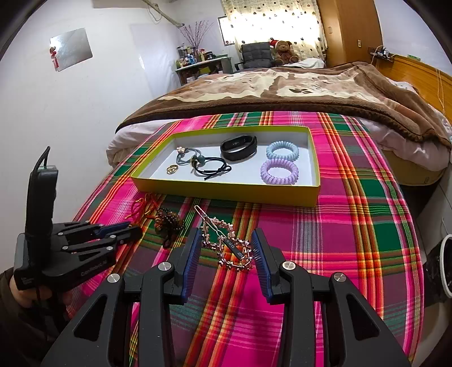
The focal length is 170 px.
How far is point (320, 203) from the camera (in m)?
0.186
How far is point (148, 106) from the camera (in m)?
0.824
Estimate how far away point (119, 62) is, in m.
1.174
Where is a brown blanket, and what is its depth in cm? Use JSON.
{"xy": [352, 89], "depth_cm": 74.3}
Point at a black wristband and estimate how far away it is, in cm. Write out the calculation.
Pixel: (229, 155)
Opposite edges: (221, 153), (257, 143)
Apparent size = √((257 − 221)² + (153 − 143)²) = 37 px
Actual size ≈ 6.1 cm
Distance from the camera = focal length × actual size / apparent size = 170 × 6.1 / 37 = 28.0 cm
